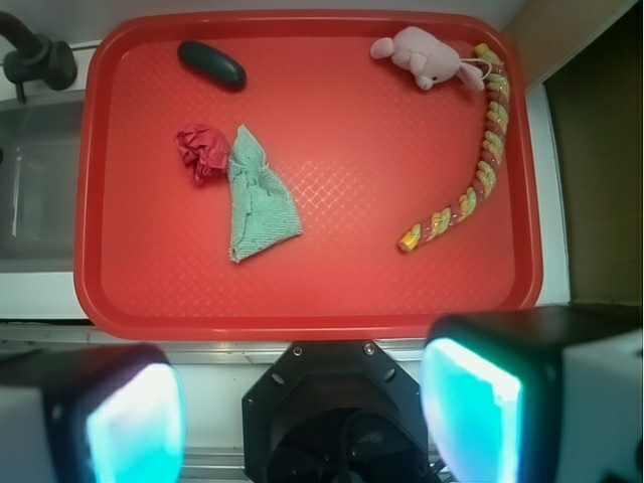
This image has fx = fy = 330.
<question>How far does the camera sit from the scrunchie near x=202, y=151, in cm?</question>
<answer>It's roughly 29 centimetres from the lens.</answer>
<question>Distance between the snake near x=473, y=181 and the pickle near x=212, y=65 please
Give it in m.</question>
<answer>My estimate is 0.27 metres.</answer>
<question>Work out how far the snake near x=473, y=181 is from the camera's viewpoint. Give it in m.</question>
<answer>Close to 0.31 metres.</answer>
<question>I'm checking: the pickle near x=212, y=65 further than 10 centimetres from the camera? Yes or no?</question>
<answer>Yes</answer>
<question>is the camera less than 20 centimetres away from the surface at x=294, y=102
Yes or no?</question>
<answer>No</answer>
